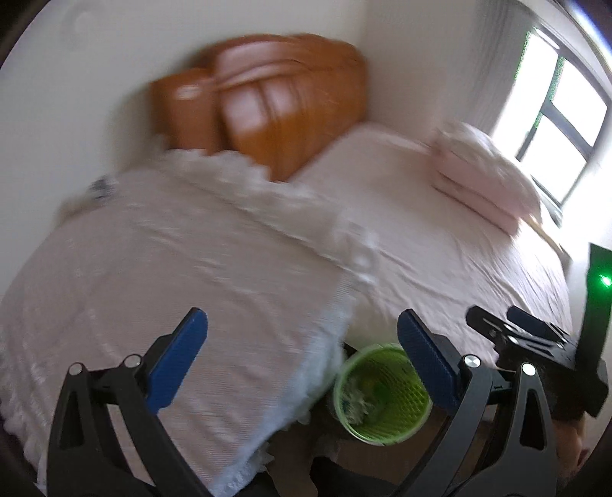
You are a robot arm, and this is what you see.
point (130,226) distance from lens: 32 centimeters
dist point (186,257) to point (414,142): 168 centimeters
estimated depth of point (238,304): 26 centimeters
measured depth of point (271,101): 64 centimeters
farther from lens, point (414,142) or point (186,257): point (414,142)
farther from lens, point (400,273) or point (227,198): point (400,273)
